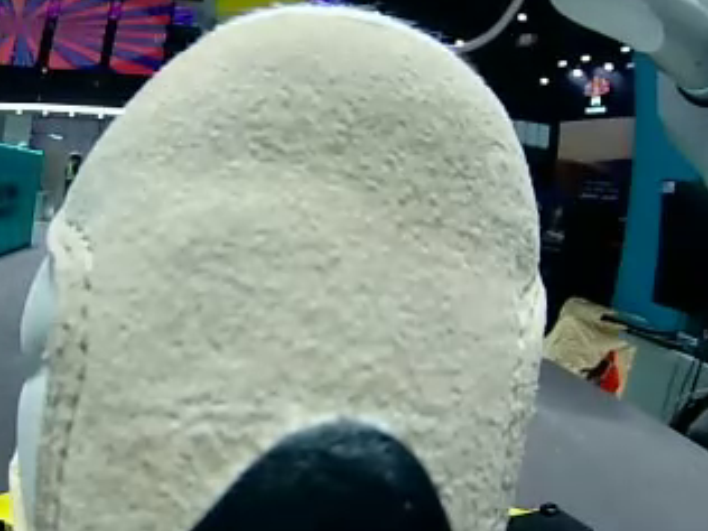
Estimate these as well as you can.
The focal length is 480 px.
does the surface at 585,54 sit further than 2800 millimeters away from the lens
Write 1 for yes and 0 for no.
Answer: 1
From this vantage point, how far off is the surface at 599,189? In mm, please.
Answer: 3860
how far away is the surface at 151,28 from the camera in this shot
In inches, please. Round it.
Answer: 180
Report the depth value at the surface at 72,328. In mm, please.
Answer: 43
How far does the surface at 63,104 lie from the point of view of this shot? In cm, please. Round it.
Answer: 425
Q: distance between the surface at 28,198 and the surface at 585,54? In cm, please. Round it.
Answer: 501
